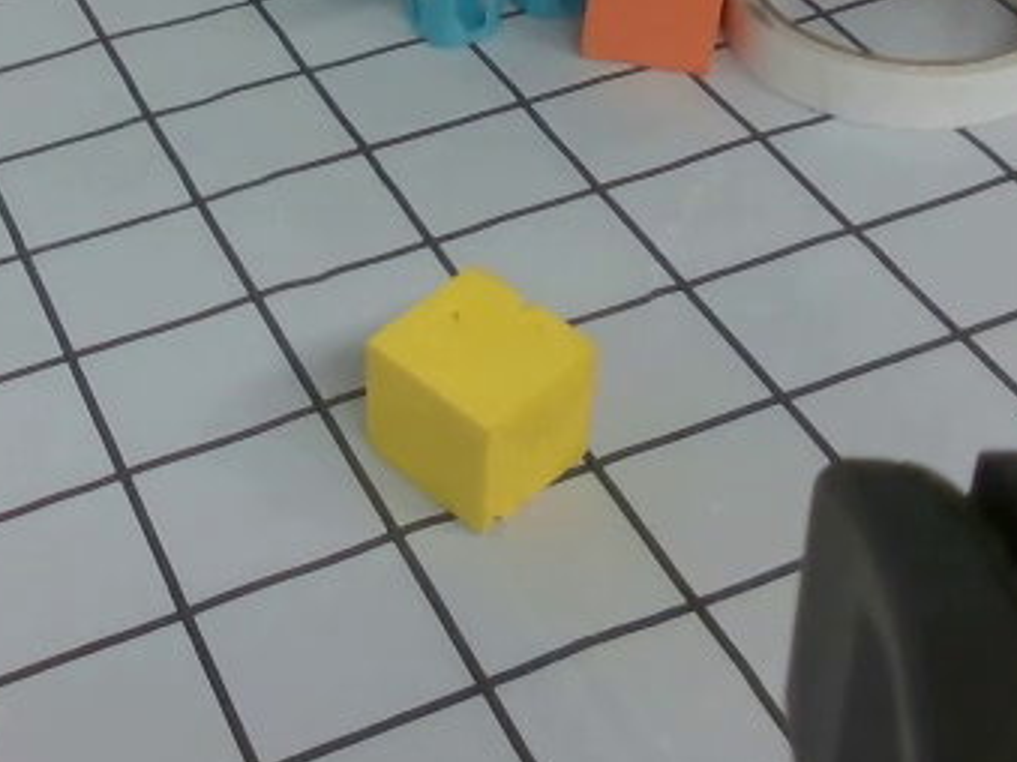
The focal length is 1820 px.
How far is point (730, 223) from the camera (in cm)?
46.3
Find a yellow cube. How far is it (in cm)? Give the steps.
Location: (478, 385)
Endpoints: (403, 315), (560, 472)
Size in pixels = √((560 − 403)² + (472 − 315)²) = 222 px
True size ≈ 4.9 cm
Depth = focal length × true size / size in pixels = 1820 × 4.9 / 222 = 40.2 cm
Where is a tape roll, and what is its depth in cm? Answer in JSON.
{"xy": [853, 85], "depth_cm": 49.0}
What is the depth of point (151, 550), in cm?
38.7
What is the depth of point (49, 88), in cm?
52.2
